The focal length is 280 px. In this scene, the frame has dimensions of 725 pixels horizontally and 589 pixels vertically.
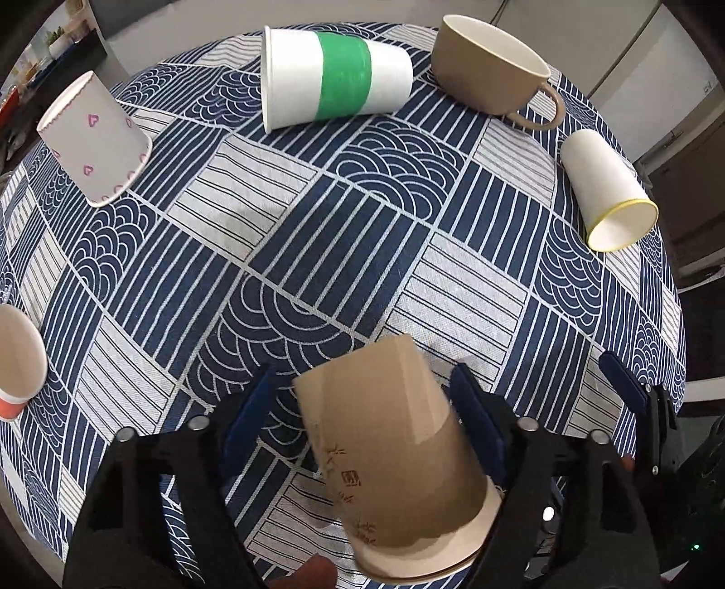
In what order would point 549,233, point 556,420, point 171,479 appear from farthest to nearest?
point 549,233 → point 556,420 → point 171,479

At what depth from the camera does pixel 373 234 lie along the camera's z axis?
0.490 ft

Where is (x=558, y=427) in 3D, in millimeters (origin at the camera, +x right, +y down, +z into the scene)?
(131, 88, 136)

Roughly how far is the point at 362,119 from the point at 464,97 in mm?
93

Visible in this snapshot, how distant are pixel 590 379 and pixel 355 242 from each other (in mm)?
193

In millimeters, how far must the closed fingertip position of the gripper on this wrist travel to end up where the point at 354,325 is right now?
21

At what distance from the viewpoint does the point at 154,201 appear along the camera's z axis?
139 millimetres

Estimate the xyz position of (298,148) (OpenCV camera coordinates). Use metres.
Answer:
(-0.041, -0.094, 0.158)

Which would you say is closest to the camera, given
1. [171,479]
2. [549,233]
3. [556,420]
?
[171,479]

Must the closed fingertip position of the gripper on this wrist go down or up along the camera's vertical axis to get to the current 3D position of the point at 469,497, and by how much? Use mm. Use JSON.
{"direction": "down", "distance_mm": 29}

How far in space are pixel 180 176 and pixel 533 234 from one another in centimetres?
24.4

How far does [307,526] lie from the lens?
0.357 ft

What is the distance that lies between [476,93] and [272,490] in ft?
0.98

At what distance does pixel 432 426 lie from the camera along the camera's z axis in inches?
3.00

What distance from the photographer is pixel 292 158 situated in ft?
0.51

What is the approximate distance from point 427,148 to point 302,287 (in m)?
0.13

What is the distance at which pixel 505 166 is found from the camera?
0.581 ft

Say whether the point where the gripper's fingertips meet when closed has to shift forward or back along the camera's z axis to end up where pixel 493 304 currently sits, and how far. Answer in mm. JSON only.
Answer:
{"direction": "forward", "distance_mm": 18}

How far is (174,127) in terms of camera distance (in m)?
0.15

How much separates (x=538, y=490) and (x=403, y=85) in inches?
7.91

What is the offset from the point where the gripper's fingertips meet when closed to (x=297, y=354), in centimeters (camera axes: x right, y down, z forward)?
(-3.1, -0.6, 0.0)

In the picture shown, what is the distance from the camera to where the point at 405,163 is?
16.4 cm

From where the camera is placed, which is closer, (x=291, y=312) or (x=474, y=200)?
(x=291, y=312)

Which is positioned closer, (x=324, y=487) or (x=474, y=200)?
(x=324, y=487)

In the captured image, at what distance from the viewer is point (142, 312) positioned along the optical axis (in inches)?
4.88

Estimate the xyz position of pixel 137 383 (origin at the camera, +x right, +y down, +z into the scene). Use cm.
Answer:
(-12.7, 5.0, 11.5)

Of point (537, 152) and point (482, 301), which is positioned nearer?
point (482, 301)
